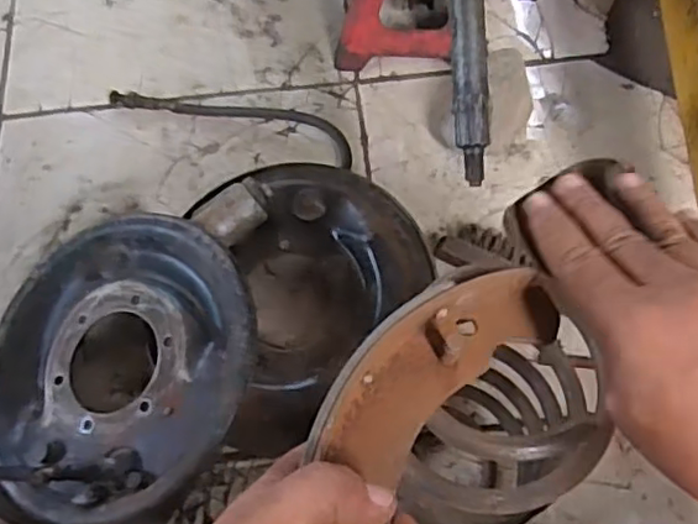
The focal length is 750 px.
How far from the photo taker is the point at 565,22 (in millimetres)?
864

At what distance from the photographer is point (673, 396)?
272mm

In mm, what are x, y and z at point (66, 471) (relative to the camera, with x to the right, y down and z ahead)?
(-223, 165, 593)

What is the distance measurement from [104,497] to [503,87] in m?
0.539

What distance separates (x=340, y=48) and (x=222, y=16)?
0.145m

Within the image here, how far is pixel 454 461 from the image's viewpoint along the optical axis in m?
0.673

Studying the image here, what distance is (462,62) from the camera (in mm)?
548

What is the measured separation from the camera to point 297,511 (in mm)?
243

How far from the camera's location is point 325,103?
2.746 feet

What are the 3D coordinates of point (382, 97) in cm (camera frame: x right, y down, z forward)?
(3.8, -18.4, 83.1)

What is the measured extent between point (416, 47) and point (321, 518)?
652mm

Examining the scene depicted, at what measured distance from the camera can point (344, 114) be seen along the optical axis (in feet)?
2.710

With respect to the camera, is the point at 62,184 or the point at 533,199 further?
the point at 62,184

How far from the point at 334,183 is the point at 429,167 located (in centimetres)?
12.7

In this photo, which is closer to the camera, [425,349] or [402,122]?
[425,349]

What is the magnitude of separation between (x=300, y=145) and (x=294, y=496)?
597mm

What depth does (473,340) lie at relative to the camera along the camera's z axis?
333mm

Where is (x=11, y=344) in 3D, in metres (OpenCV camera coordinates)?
(-0.318, 0.077, 0.709)

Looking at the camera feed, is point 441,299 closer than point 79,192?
Yes

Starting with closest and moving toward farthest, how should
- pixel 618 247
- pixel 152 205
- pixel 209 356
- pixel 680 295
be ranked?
pixel 680 295
pixel 618 247
pixel 209 356
pixel 152 205

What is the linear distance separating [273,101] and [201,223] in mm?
222

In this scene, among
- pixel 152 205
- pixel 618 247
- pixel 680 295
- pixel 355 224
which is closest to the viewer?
pixel 680 295

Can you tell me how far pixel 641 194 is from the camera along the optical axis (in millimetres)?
343
